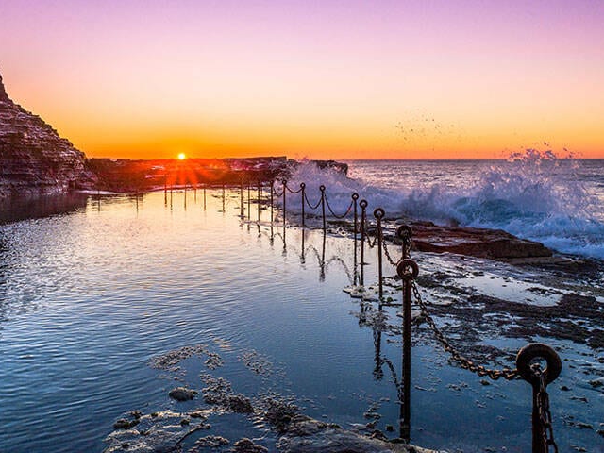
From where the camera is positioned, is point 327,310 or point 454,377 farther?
point 327,310

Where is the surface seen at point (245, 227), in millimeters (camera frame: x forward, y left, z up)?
(17691, 2054, -52)

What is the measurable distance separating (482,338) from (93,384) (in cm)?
468

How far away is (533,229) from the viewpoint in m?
17.8

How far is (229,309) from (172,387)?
267cm

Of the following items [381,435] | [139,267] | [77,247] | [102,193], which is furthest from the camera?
[102,193]

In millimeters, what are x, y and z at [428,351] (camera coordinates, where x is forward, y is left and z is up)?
(5905, -1531, -1510)

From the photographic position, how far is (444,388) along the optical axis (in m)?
4.93

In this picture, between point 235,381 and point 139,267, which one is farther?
point 139,267

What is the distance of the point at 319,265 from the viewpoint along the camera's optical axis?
1103 cm

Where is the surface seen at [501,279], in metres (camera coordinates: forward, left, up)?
(9.96, -4.05, -1.08)

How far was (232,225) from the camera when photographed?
1840 cm

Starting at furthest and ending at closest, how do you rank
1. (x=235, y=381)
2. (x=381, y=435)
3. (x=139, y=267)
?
(x=139, y=267) → (x=235, y=381) → (x=381, y=435)

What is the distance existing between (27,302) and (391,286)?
20.4 ft

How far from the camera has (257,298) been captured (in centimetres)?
807

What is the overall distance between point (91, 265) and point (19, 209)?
16057 mm

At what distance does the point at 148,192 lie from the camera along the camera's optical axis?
4108 centimetres

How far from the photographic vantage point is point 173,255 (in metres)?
11.9

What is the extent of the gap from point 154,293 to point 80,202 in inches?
948

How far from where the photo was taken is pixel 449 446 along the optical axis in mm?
3910

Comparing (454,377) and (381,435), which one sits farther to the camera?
(454,377)

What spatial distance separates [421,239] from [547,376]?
1193 centimetres

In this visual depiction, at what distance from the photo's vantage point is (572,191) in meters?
21.8
